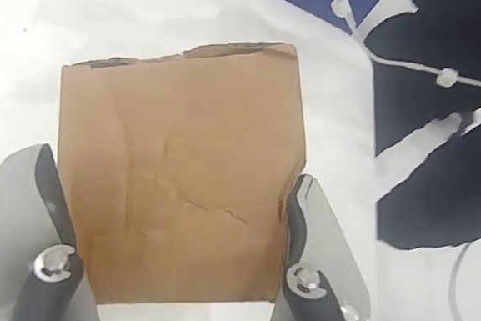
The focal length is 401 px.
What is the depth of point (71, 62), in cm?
32.3
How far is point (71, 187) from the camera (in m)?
0.130
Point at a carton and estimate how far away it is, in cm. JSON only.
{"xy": [177, 165], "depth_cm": 12.7}
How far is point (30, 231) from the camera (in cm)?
10.2
